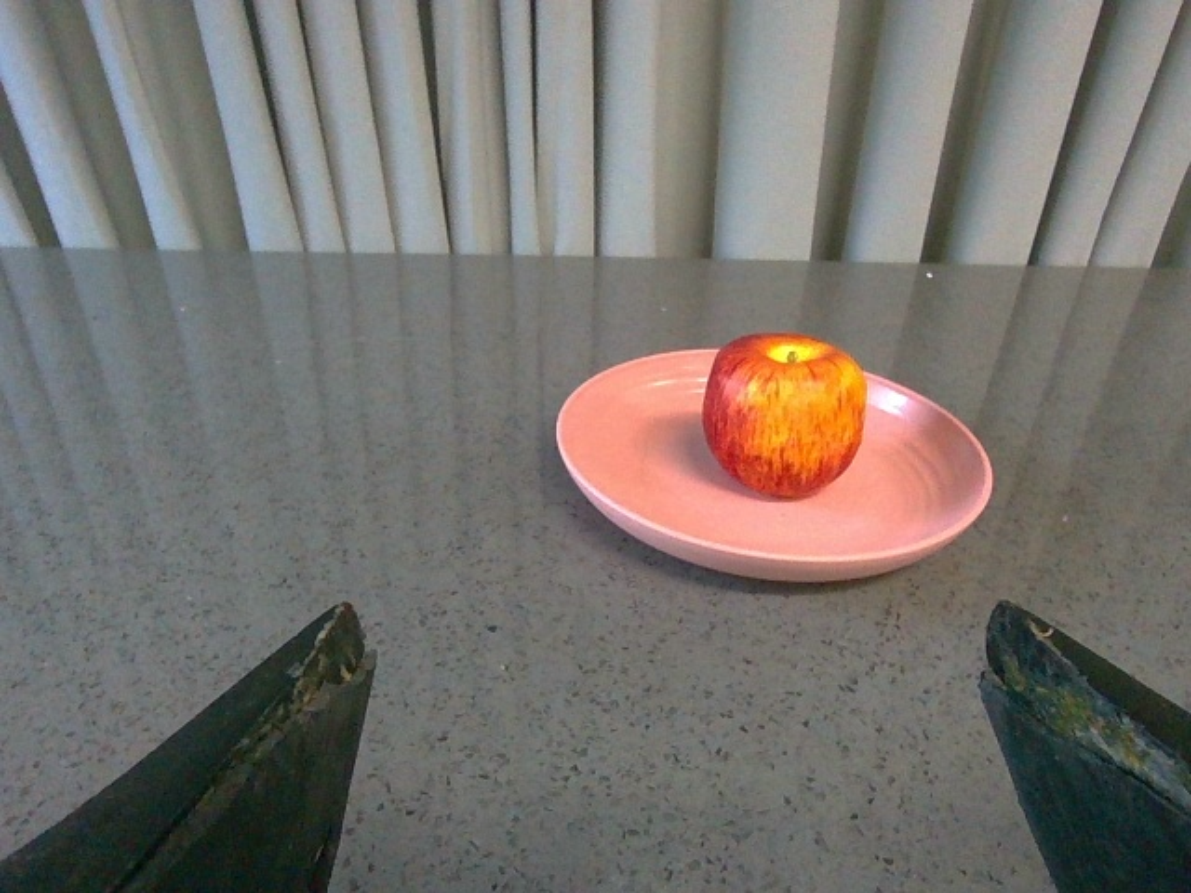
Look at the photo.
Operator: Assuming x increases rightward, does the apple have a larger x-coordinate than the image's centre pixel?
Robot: Yes.
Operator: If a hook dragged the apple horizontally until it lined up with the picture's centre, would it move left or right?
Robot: Left.
